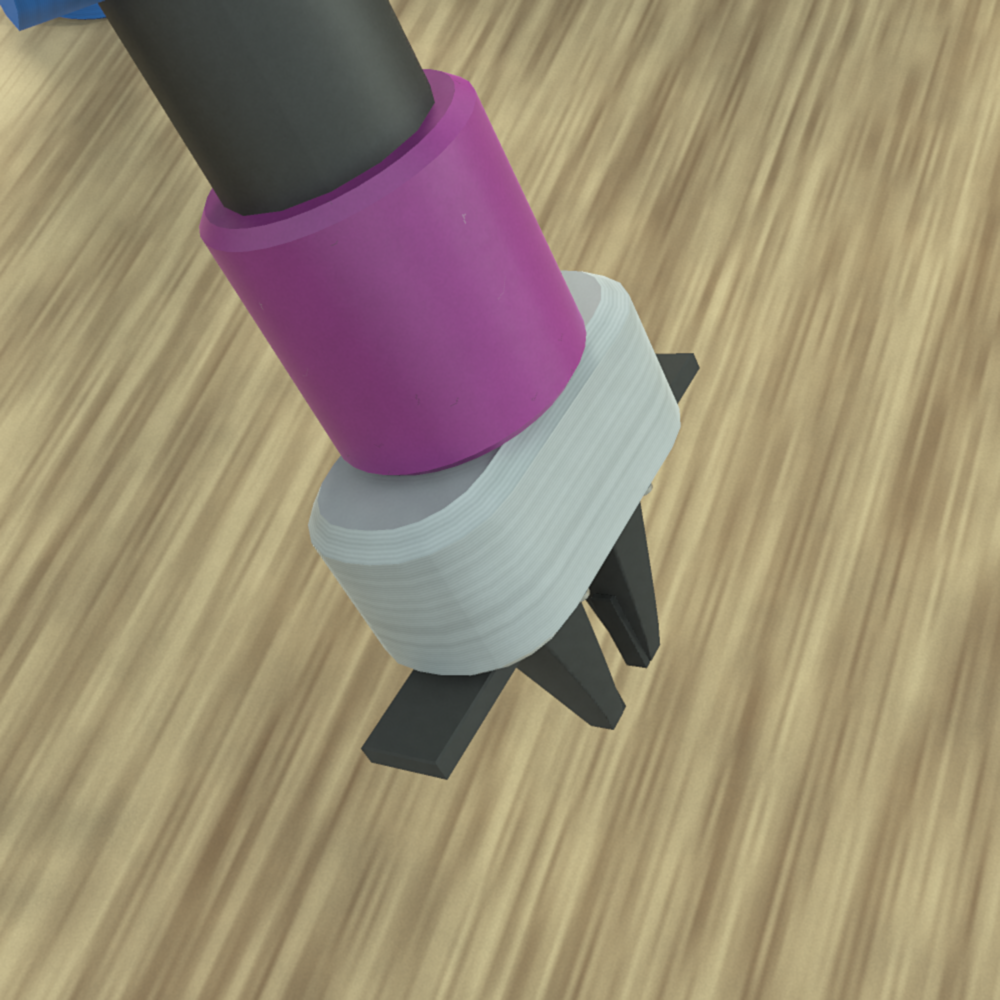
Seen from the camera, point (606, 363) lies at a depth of 29.8 centimetres.
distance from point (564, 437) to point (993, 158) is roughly 35.3 centimetres
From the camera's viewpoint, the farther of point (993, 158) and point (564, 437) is point (993, 158).
